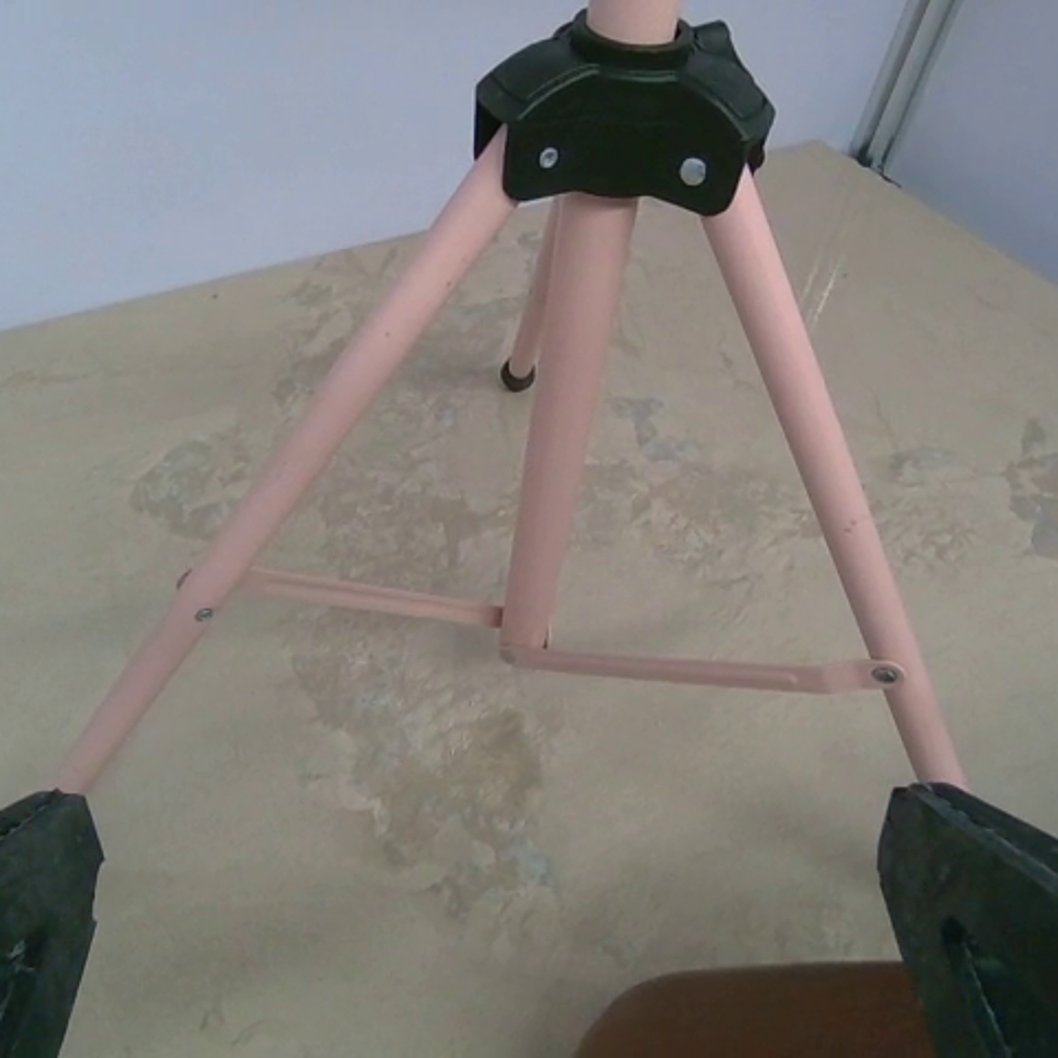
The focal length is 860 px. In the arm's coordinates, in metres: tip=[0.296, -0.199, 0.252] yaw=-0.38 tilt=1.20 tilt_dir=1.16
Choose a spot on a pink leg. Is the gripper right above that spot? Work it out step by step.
Pink leg: at (741, 236)
Where the gripper would land: below the picture
Error right in the picture ≈ 0.058 m
Error up in the picture ≈ 0.140 m
Picture right, in the arm's axes = (cos(yaw), sin(yaw)) = (cos(-0.38), sin(-0.38)) = (0.929, -0.371)
Picture up, in the arm's axes = (-sin(yaw), cos(yaw)) = (0.371, 0.929)
Move = error right · picture right + error up · picture up = 0.058 · (0.929, -0.371) + 0.140 · (0.371, 0.929) = (0.106, 0.109) m
Goal = tip + move = (0.296, -0.199) + (0.106, 0.109) = (0.402, -0.090) m
Distance to move = √(0.106² + 0.109²) = 0.152 m
Lined up (within 0.02 m)? 0.152 ≥ 0.02, so no
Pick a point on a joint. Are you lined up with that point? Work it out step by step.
Joint: at (609, 120)
Where the gripper would land: below the picture
Error right in the picture ≈ 0.025 m
Error up in the picture ≈ 0.145 m
Picture right, in the arm's axes = (cos(yaw), sin(yaw)) = (cos(-0.38), sin(-0.38)) = (0.929, -0.371)
Picture up, in the arm's axes = (-sin(yaw), cos(yaw)) = (0.371, 0.929)
Move = error right · picture right + error up · picture up = 0.025 · (0.929, -0.371) + 0.145 · (0.371, 0.929) = (0.077, 0.125) m
Goal = tip + move = (0.296, -0.199) + (0.077, 0.125) = (0.373, -0.074) m
Distance to move = √(0.077² + 0.125²) = 0.147 m
Lined up (within 0.02 m)? 0.147 ≥ 0.02, so no
